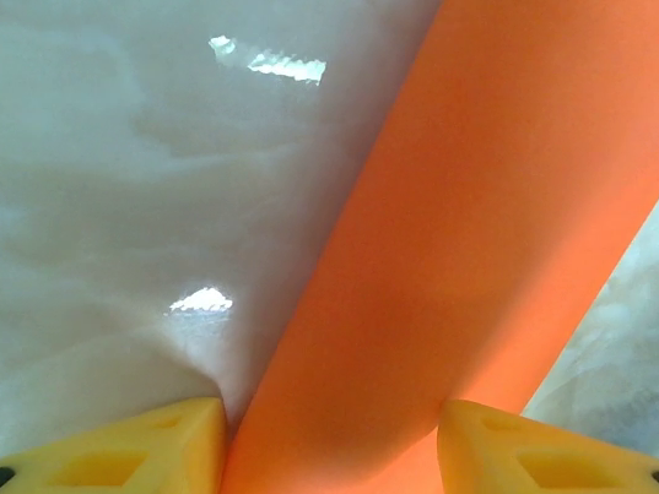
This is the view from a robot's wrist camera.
> how far away is the paper @ (484, 191) from the camera in this shot
No need to be exact. Spell it out.
seventy-five millimetres
> Camera-to-point (552, 38) range? No need to be exact. Spell it out.
sixty-nine millimetres
> How far back from the lens is point (168, 262)? No need to be exact. Spell it out.
seventy-four millimetres
> Of point (135, 437) and point (622, 277), which one is farther from the camera?
point (622, 277)
> How much distance separates the camera from point (568, 439)? No need to be exact. Spell it out.
seventy-two millimetres
> distance camera point (87, 250)
No need to be exact. Spell it out.
sixty-eight millimetres
